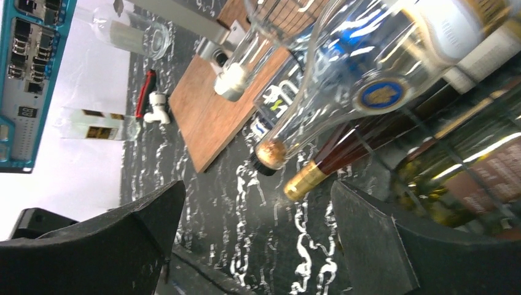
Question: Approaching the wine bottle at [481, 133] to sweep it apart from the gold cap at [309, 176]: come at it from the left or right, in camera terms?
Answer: Left

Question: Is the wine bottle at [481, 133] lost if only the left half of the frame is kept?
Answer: Yes

